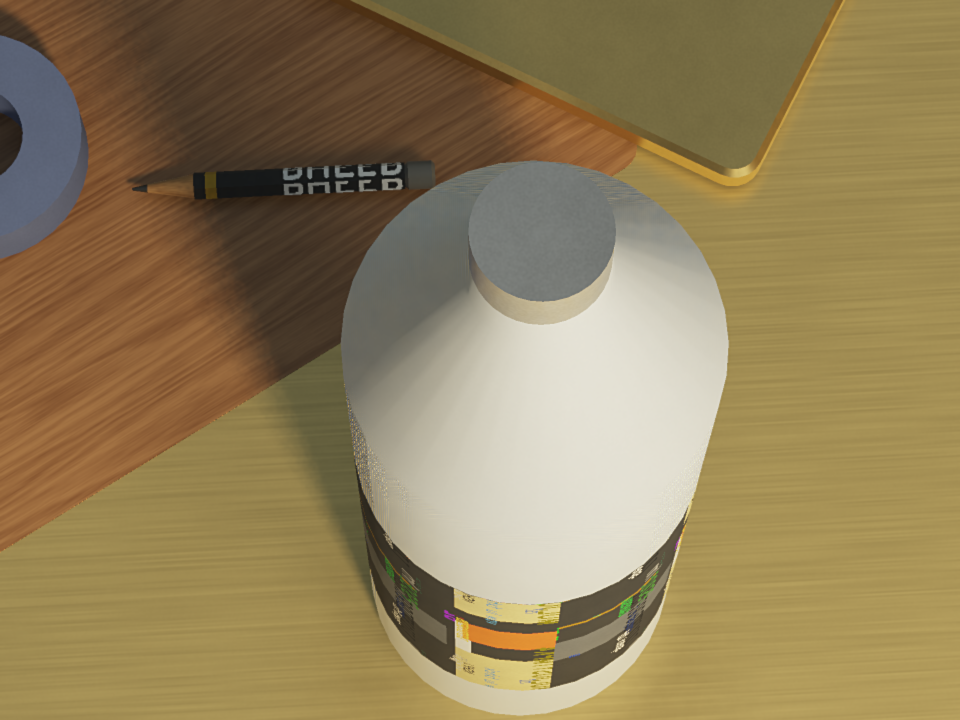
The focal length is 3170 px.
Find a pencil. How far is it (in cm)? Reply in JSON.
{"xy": [298, 181], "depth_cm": 96.7}
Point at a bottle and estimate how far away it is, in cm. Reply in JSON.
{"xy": [529, 426], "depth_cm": 68.2}
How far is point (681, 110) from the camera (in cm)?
97.0
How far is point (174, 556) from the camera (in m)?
0.942
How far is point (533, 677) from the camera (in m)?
0.873
